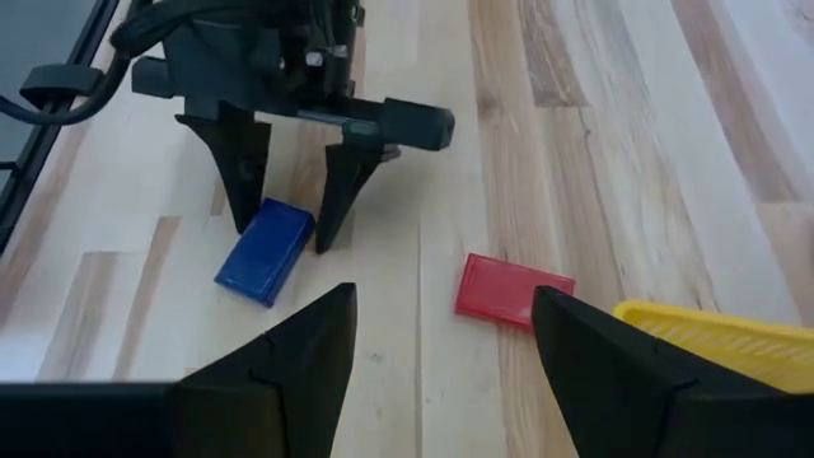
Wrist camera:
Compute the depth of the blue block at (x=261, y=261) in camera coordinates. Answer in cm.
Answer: about 25.1 cm
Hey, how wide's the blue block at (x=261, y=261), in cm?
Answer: about 3.7 cm
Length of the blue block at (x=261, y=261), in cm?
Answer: about 6.2 cm
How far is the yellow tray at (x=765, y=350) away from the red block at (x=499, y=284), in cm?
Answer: about 12.6 cm
